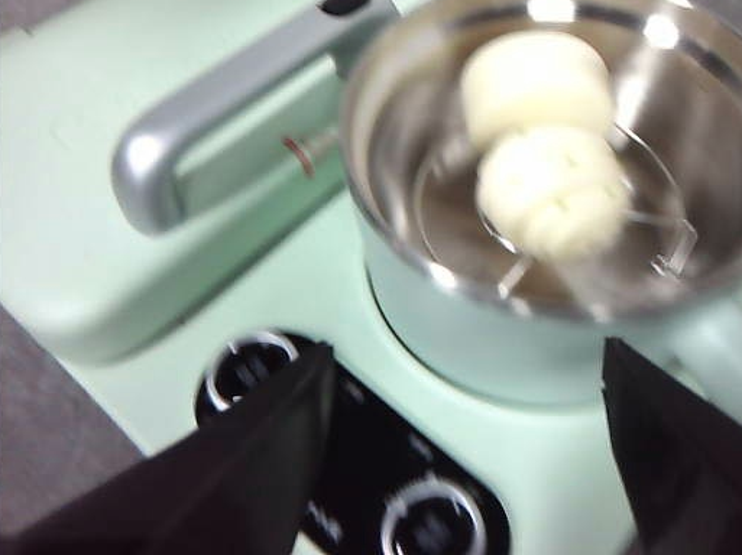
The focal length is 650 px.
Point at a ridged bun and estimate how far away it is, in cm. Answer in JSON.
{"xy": [556, 188], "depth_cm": 22.2}
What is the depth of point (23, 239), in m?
0.247
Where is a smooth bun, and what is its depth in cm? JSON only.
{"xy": [537, 81], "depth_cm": 25.0}
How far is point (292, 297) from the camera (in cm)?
27.2
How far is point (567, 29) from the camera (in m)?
0.270
